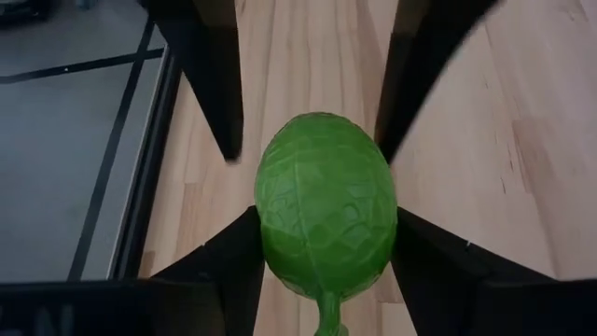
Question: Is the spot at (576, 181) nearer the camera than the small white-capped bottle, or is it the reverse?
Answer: The camera can't see the small white-capped bottle from here.

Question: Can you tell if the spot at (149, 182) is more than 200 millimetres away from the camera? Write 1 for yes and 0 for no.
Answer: 1

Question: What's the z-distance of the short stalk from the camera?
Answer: 74 millimetres, roughly.

